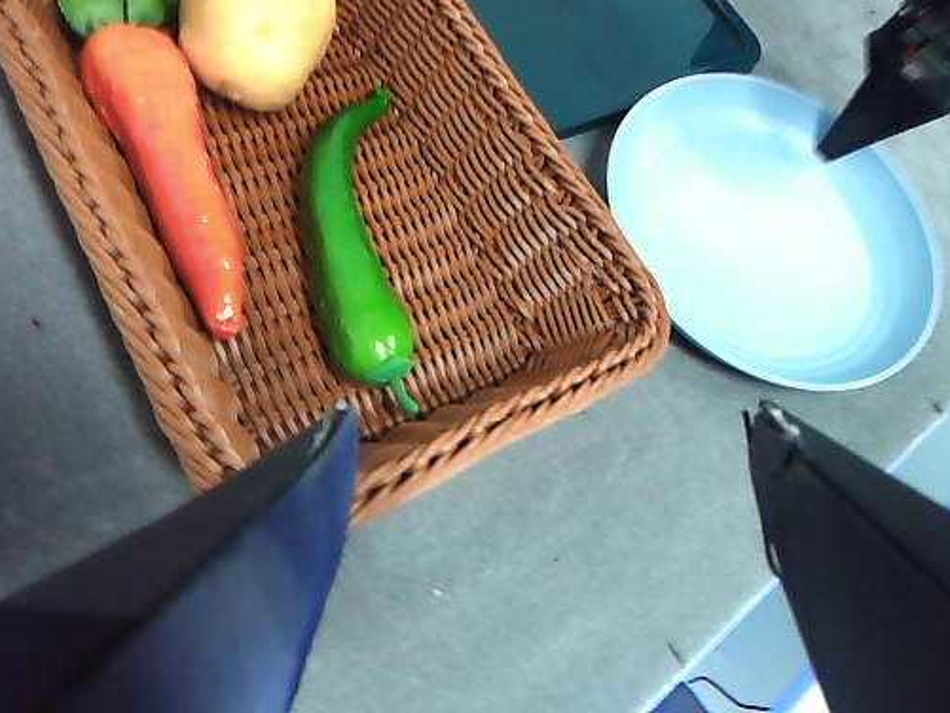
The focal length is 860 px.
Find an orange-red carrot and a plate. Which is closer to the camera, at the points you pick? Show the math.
Orange-red carrot: pixel (164, 165), depth: about 32.6 cm
Plate: pixel (772, 241), depth: about 49.1 cm
Compare the depths: 32.6 < 49.1
Closer: orange-red carrot
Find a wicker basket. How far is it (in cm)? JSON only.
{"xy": [488, 182], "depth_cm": 40.0}
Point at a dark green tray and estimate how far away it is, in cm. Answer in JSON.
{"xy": [583, 0], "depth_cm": 54.1}
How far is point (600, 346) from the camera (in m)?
0.354
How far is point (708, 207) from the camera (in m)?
0.487
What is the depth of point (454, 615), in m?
0.322
